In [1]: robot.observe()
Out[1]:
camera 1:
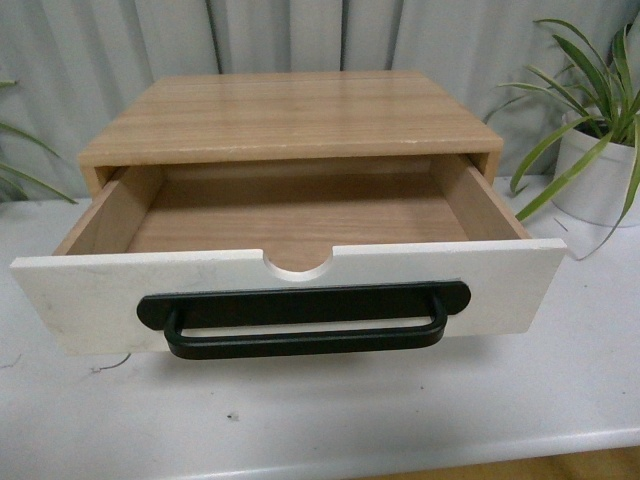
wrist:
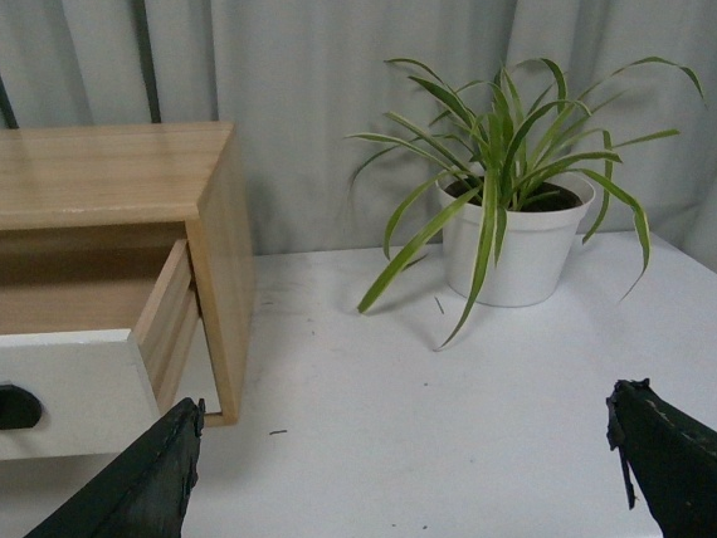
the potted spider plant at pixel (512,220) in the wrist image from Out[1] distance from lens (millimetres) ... 545
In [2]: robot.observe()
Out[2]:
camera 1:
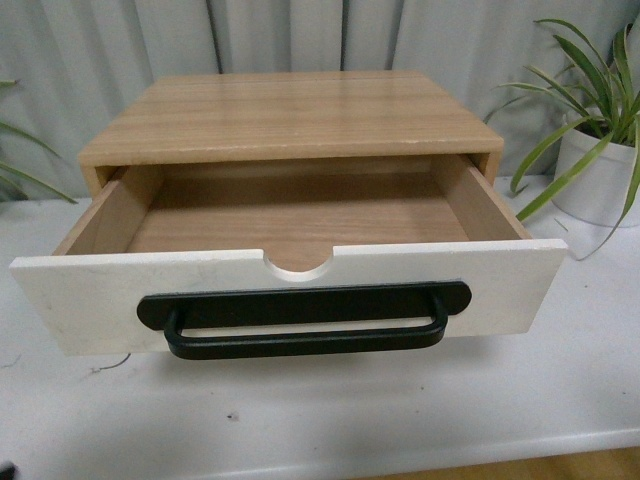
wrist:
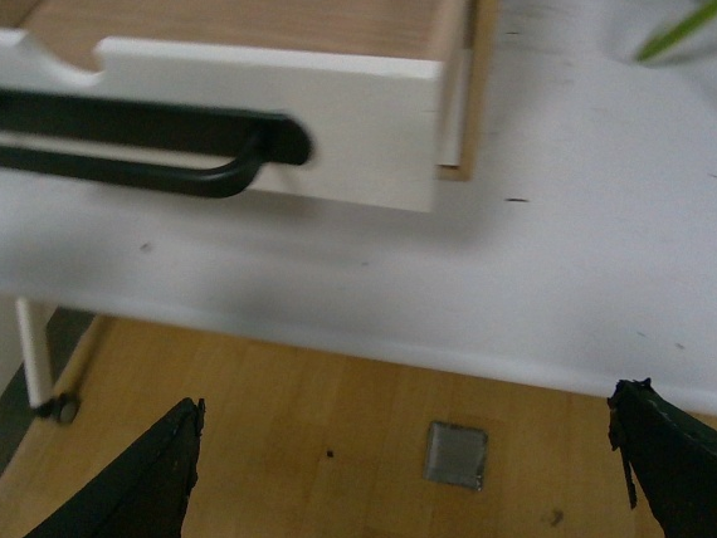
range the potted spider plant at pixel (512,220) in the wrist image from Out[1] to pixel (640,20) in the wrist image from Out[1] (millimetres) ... 295
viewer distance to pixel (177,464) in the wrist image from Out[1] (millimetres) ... 86
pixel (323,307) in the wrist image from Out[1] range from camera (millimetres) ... 615
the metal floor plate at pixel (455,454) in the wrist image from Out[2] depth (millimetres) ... 1035
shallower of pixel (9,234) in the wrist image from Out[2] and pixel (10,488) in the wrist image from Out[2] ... pixel (9,234) in the wrist image from Out[2]
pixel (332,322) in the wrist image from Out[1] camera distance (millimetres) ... 588
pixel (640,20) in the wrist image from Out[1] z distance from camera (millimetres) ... 601
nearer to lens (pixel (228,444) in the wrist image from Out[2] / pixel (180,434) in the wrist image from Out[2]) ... pixel (180,434) in the wrist image from Out[2]
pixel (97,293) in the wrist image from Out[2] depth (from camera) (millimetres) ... 377
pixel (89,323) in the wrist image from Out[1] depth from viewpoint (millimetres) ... 355
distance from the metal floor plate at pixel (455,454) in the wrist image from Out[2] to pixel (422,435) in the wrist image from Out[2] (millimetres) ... 79
